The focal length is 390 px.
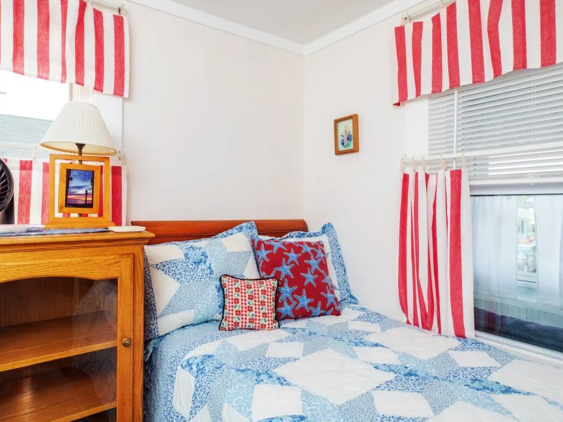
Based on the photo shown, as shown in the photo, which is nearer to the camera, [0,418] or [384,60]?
[0,418]

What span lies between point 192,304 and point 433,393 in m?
1.03

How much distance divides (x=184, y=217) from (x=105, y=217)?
735mm

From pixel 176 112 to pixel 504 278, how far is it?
198 centimetres

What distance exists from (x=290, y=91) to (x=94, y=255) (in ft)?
6.43

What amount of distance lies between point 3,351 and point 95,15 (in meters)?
1.63

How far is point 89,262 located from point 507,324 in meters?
1.97

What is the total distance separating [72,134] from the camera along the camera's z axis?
5.05 ft

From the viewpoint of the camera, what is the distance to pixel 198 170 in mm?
2383

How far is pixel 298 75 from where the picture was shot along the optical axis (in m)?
2.90

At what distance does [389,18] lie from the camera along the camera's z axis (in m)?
2.33

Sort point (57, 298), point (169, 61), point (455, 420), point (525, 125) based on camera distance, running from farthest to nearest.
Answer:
1. point (169, 61)
2. point (525, 125)
3. point (57, 298)
4. point (455, 420)

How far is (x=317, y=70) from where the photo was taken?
2832mm

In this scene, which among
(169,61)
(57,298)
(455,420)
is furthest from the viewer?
(169,61)

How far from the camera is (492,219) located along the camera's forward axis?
2029 millimetres

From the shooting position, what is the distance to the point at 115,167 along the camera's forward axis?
199cm

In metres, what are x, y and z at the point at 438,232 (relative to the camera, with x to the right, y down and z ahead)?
(0.80, 0.11, 2.06)

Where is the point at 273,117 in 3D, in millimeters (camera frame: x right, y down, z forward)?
(-64, -671, 2765)

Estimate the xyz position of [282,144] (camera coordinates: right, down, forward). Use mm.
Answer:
(1, -483, 2817)

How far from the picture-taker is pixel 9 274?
1.22 m

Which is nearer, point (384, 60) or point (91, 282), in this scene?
point (91, 282)

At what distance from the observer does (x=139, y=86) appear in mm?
2126

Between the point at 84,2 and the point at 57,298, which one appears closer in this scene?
the point at 57,298
